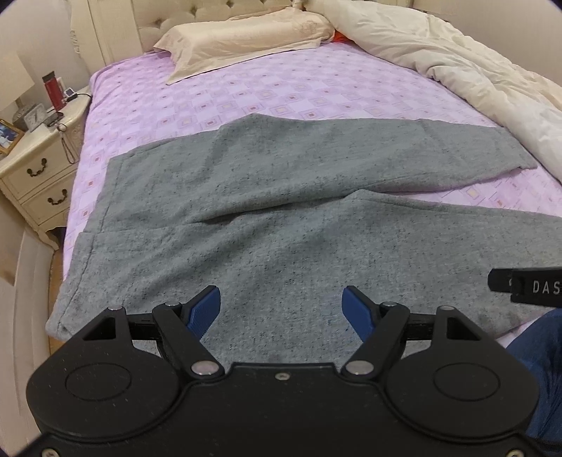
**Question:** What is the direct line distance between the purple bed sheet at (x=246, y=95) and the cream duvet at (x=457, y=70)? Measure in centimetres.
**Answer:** 62.1 centimeters

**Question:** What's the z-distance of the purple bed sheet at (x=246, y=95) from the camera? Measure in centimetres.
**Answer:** 51.9 centimeters

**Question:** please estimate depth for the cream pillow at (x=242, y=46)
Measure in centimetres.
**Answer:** 70.8 centimeters

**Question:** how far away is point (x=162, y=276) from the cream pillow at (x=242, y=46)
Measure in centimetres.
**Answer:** 80.0 centimeters

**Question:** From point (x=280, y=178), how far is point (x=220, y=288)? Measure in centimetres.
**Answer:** 16.2 centimeters

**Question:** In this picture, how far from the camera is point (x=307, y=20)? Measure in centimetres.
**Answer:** 76.6 centimeters

